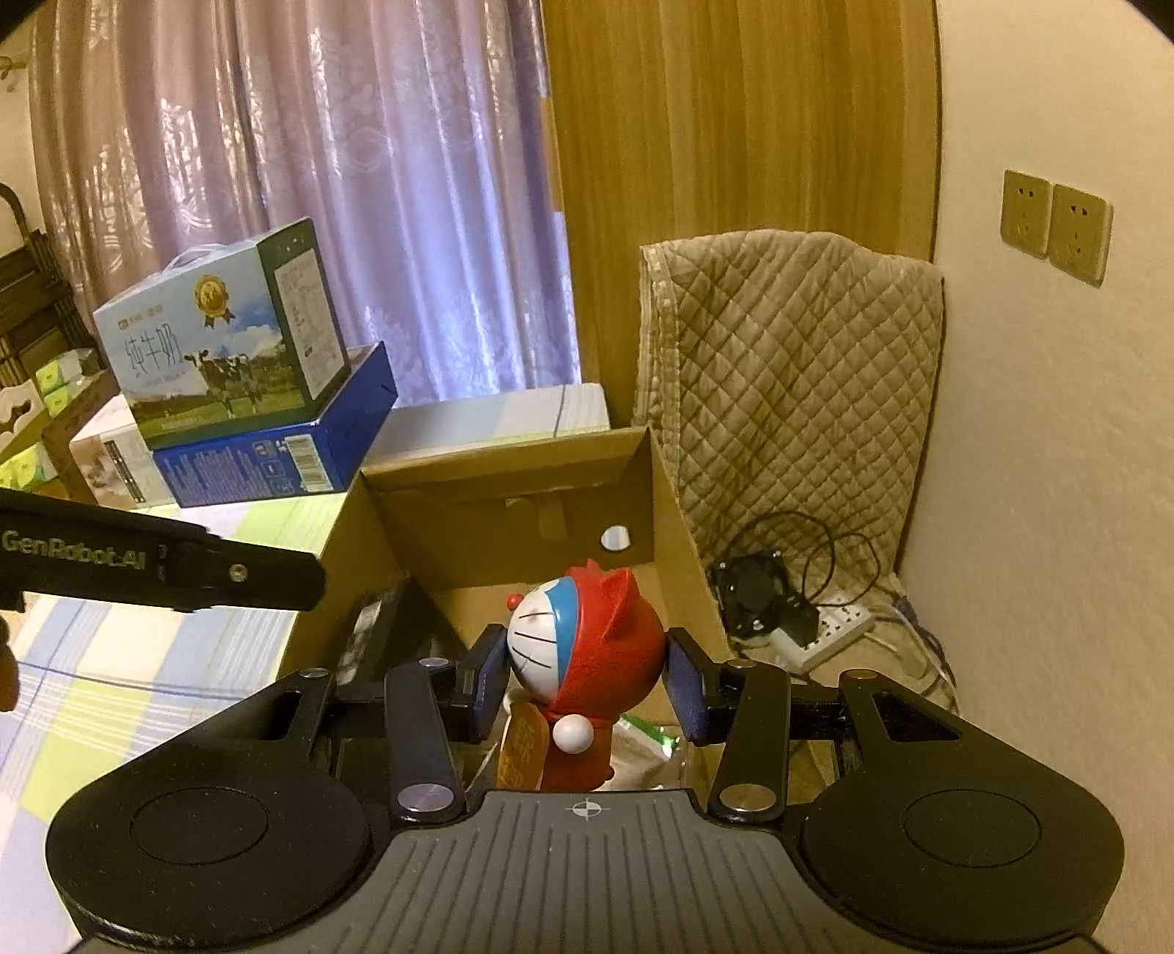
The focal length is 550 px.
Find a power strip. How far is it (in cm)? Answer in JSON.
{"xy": [841, 624], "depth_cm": 72.7}
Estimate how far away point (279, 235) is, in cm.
44.1
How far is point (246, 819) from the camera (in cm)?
4.5
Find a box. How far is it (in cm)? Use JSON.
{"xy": [295, 459], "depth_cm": 55.2}
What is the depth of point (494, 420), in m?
0.67
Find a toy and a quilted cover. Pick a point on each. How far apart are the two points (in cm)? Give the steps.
Toy: pixel (585, 641), depth ≈ 12.5 cm
Quilted cover: pixel (789, 352), depth ≈ 62.8 cm
Difference across the image ≈ 33.6 cm
Depth difference = 62.8 - 12.5 = 50.3 cm
Distance = √(difference across the image² + depth difference²) = √(33.6² + 50.3²) = 60.5 cm
